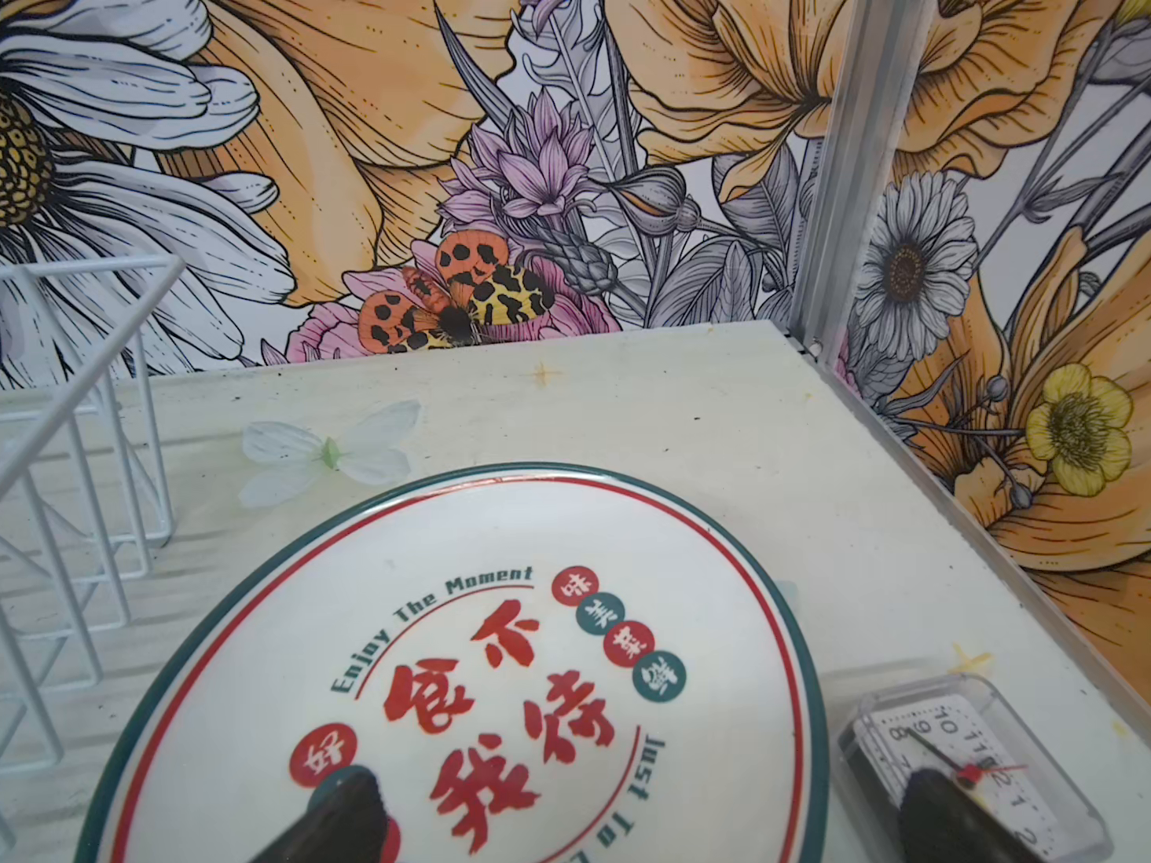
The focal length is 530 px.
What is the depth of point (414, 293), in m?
0.41
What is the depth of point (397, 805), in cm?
15.2
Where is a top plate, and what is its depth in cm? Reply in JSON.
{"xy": [524, 639], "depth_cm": 19.2}
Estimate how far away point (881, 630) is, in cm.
23.4
